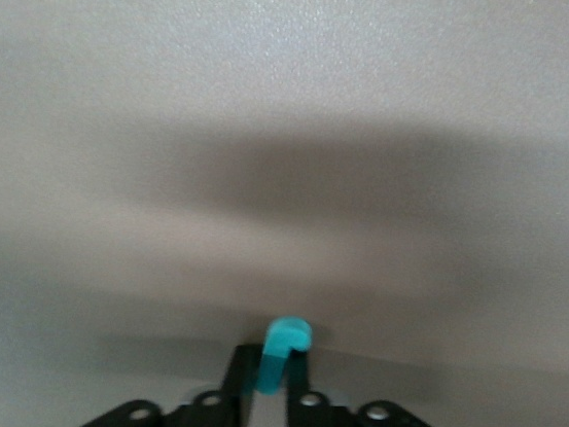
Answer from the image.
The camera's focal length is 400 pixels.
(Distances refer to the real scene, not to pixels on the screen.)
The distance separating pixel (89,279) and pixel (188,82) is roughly 3.3in.
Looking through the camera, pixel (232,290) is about 5.9in away.
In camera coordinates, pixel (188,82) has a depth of 5.1in.
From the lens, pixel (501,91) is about 4.8in away.
